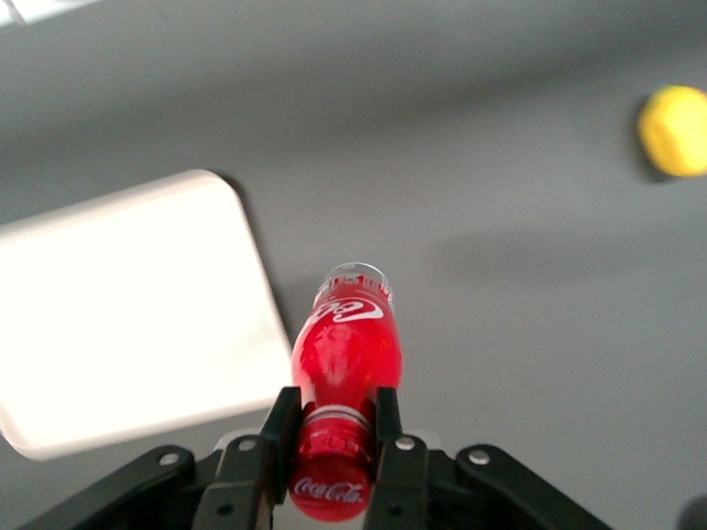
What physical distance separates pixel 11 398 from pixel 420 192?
53.8 centimetres

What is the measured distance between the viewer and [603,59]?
1.348 ft

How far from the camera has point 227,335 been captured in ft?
1.58

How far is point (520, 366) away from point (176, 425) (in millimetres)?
412

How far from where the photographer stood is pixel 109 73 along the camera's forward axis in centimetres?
42.7

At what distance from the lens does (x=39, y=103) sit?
435mm

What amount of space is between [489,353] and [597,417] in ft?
0.50

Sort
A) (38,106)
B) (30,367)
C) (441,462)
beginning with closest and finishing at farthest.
(441,462), (38,106), (30,367)

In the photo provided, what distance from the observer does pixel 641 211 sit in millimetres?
440

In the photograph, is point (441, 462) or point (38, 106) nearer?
point (441, 462)

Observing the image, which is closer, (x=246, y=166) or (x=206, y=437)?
(x=246, y=166)

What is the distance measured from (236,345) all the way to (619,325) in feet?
1.40

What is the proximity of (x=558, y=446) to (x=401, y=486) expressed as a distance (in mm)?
503

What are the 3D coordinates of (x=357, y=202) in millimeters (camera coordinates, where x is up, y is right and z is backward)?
(66, -1, -447)

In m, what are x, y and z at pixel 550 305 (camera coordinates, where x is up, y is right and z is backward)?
(-0.044, 0.210, -0.464)

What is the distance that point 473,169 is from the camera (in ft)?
1.43

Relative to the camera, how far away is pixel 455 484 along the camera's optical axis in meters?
0.10

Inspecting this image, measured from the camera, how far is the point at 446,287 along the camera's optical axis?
0.46 m

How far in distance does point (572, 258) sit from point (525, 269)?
0.168ft

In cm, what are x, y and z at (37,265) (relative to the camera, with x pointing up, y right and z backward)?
(0.0, -35.9, -47.1)

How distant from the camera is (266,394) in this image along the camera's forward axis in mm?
496

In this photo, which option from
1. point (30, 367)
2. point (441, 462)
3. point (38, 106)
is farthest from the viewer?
point (30, 367)
